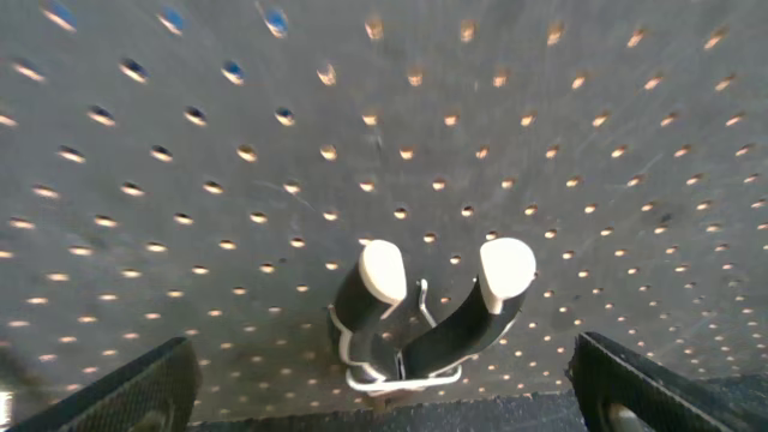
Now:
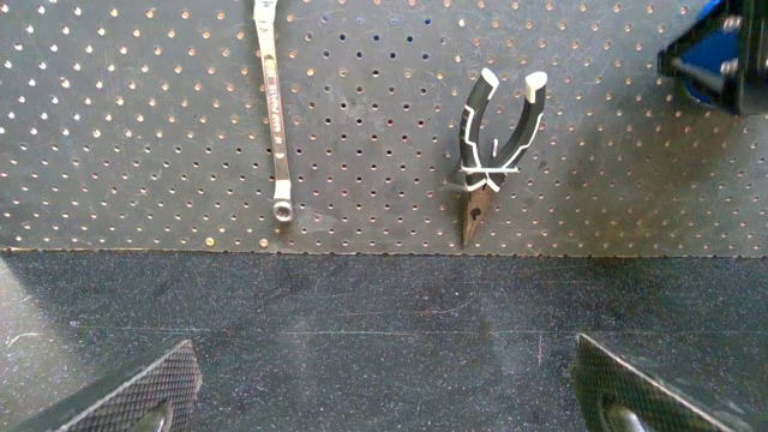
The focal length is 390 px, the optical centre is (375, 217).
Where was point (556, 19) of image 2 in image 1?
[569, 65]
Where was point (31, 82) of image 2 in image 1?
out of view
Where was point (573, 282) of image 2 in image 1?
out of view
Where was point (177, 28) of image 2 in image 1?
out of view
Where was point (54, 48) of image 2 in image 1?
out of view
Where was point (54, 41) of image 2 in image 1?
out of view
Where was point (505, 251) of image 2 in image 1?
[444, 401]
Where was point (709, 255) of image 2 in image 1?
[737, 379]
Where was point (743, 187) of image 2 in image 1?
out of view
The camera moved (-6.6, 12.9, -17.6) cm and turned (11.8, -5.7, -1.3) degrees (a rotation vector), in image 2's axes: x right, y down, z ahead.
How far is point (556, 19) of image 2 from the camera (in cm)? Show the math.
Same point in image 1: (569, 65)
Lens distortion: small
Corrected for the turn = (569, 65) rotated by (-11.8, 5.7, 1.3) degrees = (610, 151)
Parallax in y = 151 − 19 = 132 px
Pixels from centre = 151 − 217 = -66 px
Depth = (focal length × move down − pixels from centre × move ahead) ÷ parallax = (390 × 12.9 − (-66) × (-17.6)) ÷ 132 = (5031 − 1161.6) ÷ 132 = 3869.4 ÷ 132 = 29.3 cm
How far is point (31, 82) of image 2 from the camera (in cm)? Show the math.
Same point in image 1: out of view, so can't triangulate
Depth by eye ≈ 30.4 cm
